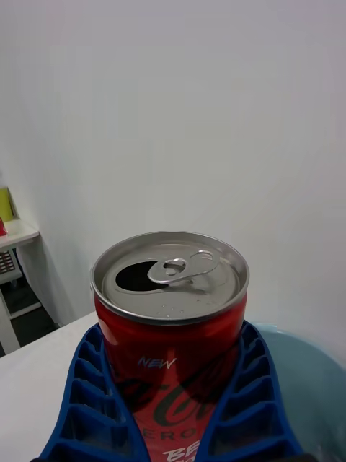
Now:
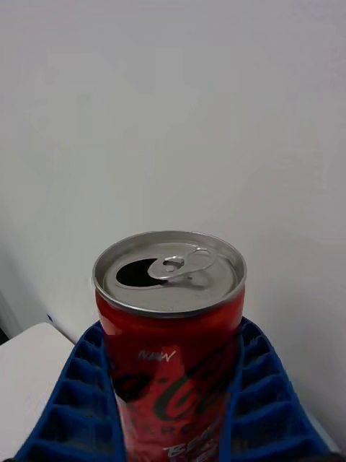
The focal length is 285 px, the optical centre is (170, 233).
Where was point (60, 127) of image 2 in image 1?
[148, 140]
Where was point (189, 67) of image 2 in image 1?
[256, 99]
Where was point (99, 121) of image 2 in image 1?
[182, 136]
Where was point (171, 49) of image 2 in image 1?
[244, 87]
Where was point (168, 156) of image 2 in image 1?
[236, 160]
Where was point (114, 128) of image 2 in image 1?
[194, 140]
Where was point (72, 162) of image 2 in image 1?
[155, 167]
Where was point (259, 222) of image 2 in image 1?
[303, 207]
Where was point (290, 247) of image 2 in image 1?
[325, 225]
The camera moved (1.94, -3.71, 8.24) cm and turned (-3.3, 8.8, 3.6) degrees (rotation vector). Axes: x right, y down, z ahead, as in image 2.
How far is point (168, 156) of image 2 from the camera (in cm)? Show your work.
Same point in image 1: (236, 160)
Lens distortion: small
Without the rotation = (236, 160) rotated by (3.3, -8.8, -3.6) degrees = (187, 141)
Disparity in x = 187 − 168 = 19 px
Pixels from centre = 187 − 170 = 17 px
Depth = (focal length × move right − pixels from centre × move ahead) / disparity = (285 × 1.94 − 17 × 8.24) / 19 = (552.9 − 140.08) / 19 = 412.82 / 19 = 21.7 cm
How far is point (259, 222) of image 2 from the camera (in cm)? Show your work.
Same point in image 1: (303, 207)
Lens distortion: small
Without the rotation = (303, 207) rotated by (3.3, -8.8, -3.6) degrees = (251, 186)
Disparity in y = 186 − 222 = -36 px
Pixels from centre = 186 − 233 = -47 px
Depth = (focal length × move down − pixels from centre × move ahead) / disparity = (285 × (-3.71) − (-47) × 8.24) / (-36) = (-1057.35 − (-387.28)) / (-36) = -670.07 / (-36) = 18.6 cm
